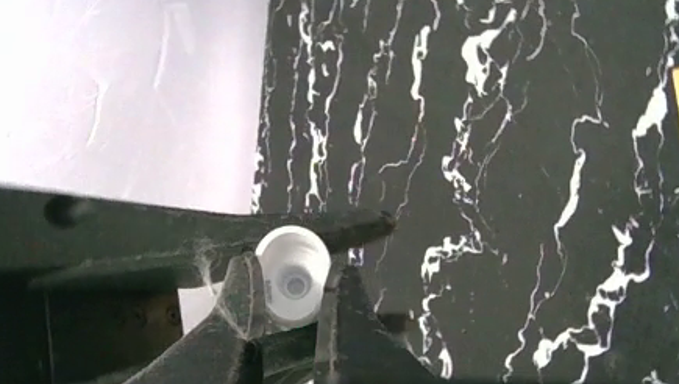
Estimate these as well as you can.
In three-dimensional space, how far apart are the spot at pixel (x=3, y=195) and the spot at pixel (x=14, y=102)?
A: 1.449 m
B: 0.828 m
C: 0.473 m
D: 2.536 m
C: 0.473 m
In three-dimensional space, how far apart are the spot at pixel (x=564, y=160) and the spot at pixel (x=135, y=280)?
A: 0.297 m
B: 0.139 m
A: 0.297 m
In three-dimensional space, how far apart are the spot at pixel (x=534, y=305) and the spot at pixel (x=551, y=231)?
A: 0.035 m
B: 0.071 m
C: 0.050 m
C: 0.050 m
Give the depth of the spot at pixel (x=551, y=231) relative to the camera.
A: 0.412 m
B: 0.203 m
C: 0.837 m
A: 0.412 m
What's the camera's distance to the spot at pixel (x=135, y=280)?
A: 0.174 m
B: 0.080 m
A: 0.174 m
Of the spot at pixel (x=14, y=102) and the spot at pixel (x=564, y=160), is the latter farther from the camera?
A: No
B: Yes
A: No
